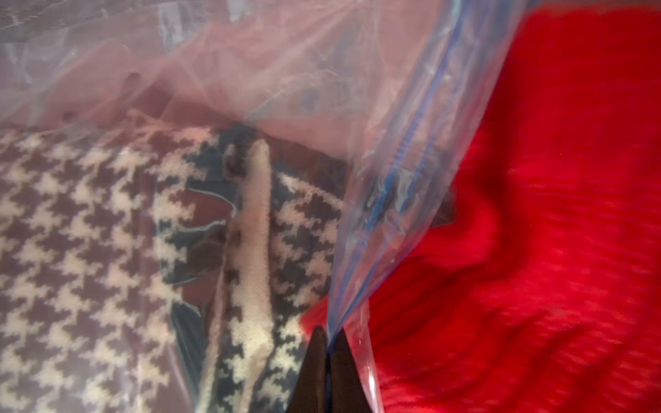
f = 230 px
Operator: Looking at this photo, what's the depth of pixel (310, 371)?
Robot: Maybe 7.0 centimeters.
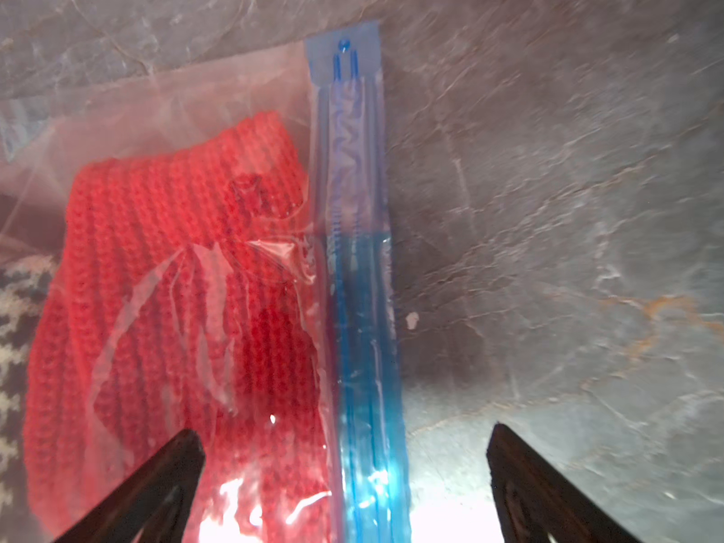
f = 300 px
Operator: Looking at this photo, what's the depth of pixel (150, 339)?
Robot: Maybe 11.4 centimeters.
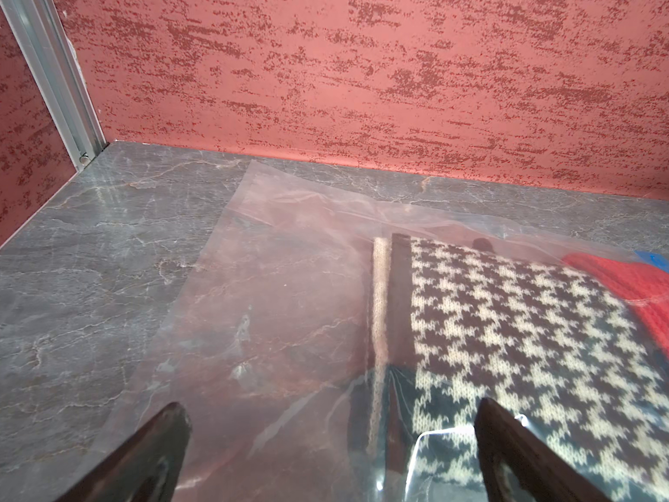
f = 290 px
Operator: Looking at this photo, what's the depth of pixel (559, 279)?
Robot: Maybe 23.9 centimeters.
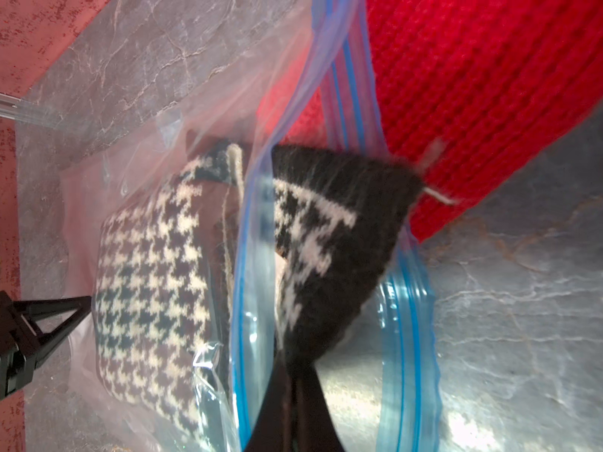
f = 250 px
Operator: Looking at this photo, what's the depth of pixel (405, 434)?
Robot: Maybe 14.7 centimeters.
